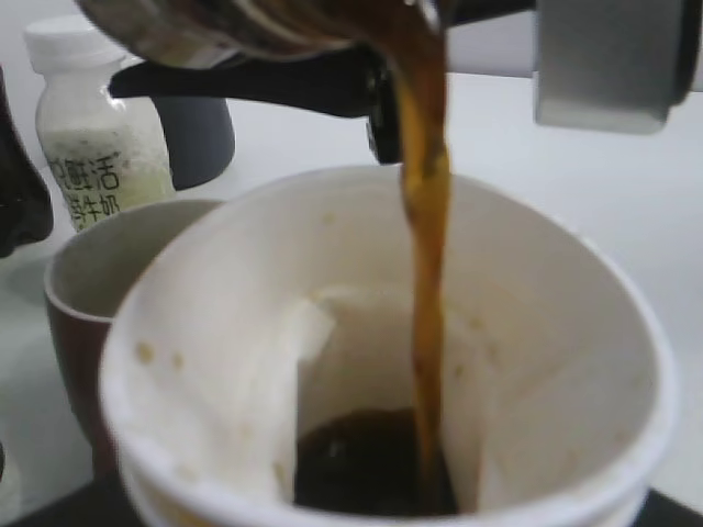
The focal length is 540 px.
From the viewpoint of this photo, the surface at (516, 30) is 62.1 centimetres away.
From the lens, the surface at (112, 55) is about 25.0 centimetres away.
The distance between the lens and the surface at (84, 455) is 22.1 centimetres.
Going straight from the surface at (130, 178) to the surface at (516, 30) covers 50.9 centimetres.
